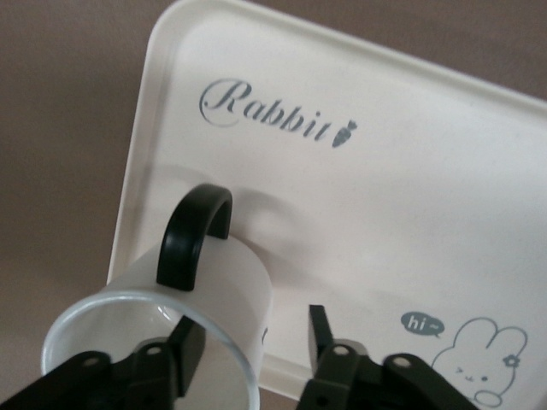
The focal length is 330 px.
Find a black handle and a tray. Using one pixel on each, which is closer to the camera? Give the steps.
Black handle: at (202, 213), depth ≈ 12.8 cm
Tray: at (385, 172), depth ≈ 18.4 cm
Comparison: 12.8 < 18.4
Answer: black handle
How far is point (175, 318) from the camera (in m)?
0.206
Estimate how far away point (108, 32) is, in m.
0.182
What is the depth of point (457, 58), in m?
0.166
